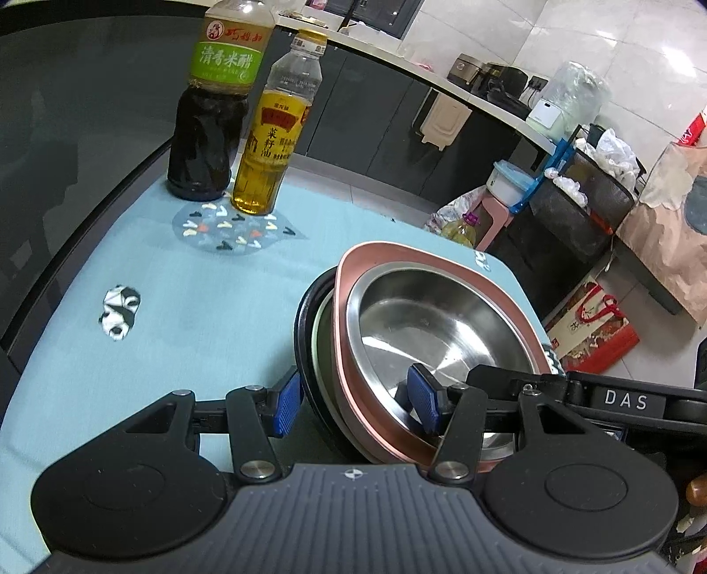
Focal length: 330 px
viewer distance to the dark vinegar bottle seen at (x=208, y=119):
283 millimetres
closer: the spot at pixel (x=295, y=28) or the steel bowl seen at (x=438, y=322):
The steel bowl seen at (x=438, y=322)
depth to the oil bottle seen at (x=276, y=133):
303 millimetres
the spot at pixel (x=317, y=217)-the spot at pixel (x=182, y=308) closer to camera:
The spot at pixel (x=182, y=308)
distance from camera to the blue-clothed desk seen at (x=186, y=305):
246 millimetres
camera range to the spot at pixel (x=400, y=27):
1571 millimetres
